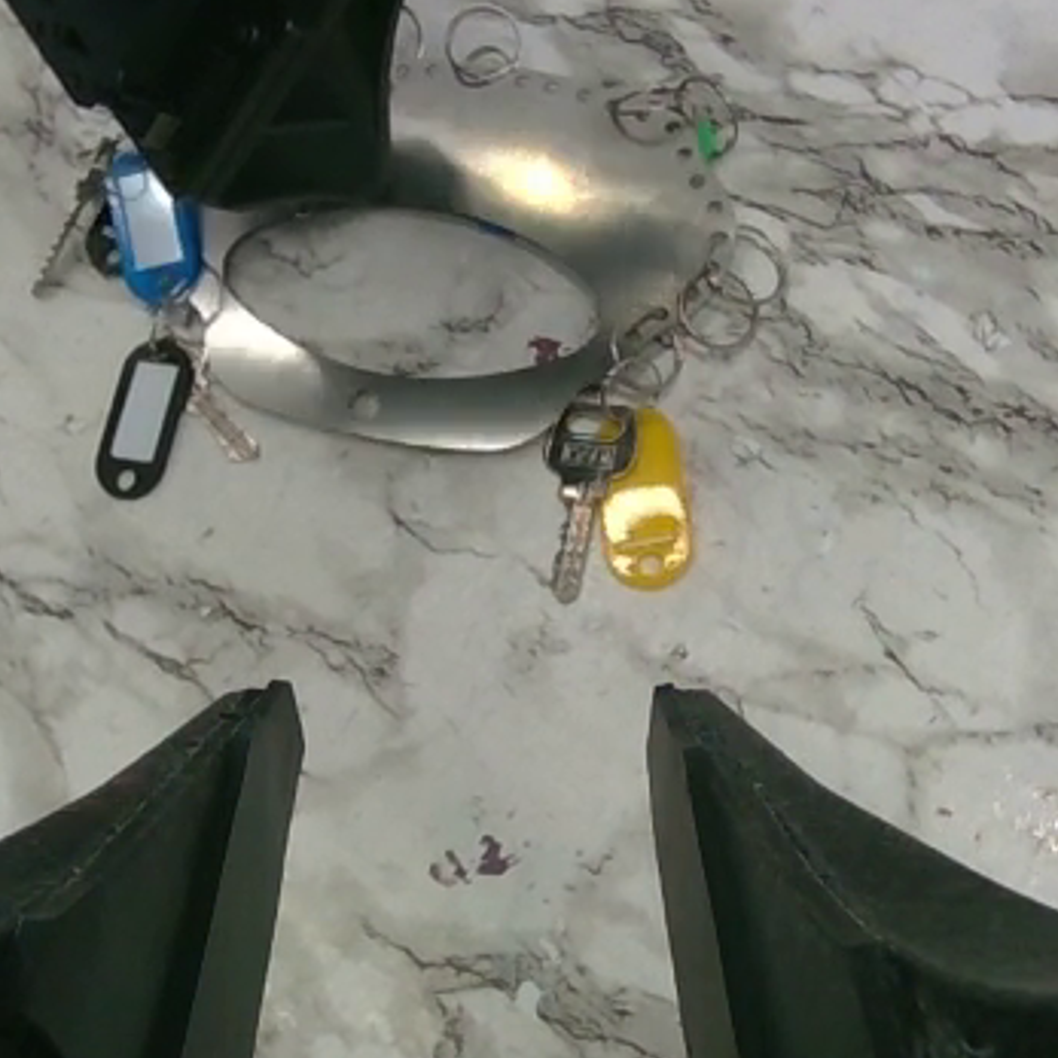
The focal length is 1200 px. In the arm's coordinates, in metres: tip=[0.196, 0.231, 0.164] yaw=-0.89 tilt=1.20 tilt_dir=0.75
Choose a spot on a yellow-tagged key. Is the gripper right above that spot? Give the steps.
Yellow-tagged key: pixel (641, 516)
Where the gripper would land: (614, 839)
Gap right in the image ≈ 0.012 m
Gap up in the image ≈ 0.079 m
Image right, in the arm's axes = (cos(yaw), sin(yaw)) = (cos(-0.89), sin(-0.89)) = (0.629, -0.777)
Image up, in the arm's axes = (-sin(yaw), cos(yaw)) = (0.777, 0.629)
Move = gap right × image right + gap up × image up = 0.012 × (0.629, -0.777) + 0.079 × (0.777, 0.629) = (0.069, 0.040) m
Target = tip + move = (0.196, 0.231) + (0.069, 0.040) = (0.265, 0.271) m
Length of the move = √(0.069² + 0.040²) = 0.080 m
Lined up (within 0.02 m)? 0.080 ≥ 0.02, so no
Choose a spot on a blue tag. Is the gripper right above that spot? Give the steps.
Blue tag: pixel (160, 242)
Where the gripper would land: (614, 839)
Gap right in the image ≈ -0.125 m
Gap up in the image ≈ 0.175 m
Image right, in the arm's axes = (cos(yaw), sin(yaw)) = (cos(-0.89), sin(-0.89)) = (0.629, -0.777)
Image up, in the arm's axes = (-sin(yaw), cos(yaw)) = (0.777, 0.629)
Move = gap right × image right + gap up × image up = -0.125 × (0.629, -0.777) + 0.175 × (0.777, 0.629) = (0.057, 0.207) m
Target = tip + move = (0.196, 0.231) + (0.057, 0.207) = (0.253, 0.438) m
Length of the move = √(0.057² + 0.207²) = 0.215 m
Lined up (within 0.02 m)? 0.215 ≥ 0.02, so no
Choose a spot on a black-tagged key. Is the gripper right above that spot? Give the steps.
Black-tagged key: pixel (153, 385)
Where the gripper would land: (614, 839)
Gap right in the image ≈ -0.129 m
Gap up in the image ≈ 0.134 m
Image right, in the arm's axes = (cos(yaw), sin(yaw)) = (cos(-0.89), sin(-0.89)) = (0.629, -0.777)
Image up, in the arm's axes = (-sin(yaw), cos(yaw)) = (0.777, 0.629)
Move = gap right × image right + gap up × image up = -0.129 × (0.629, -0.777) + 0.134 × (0.777, 0.629) = (0.023, 0.185) m
Target = tip + move = (0.196, 0.231) + (0.023, 0.185) = (0.219, 0.416) m
Length of the move = √(0.023² + 0.185²) = 0.186 m
Lined up (within 0.02 m)? 0.186 ≥ 0.02, so no
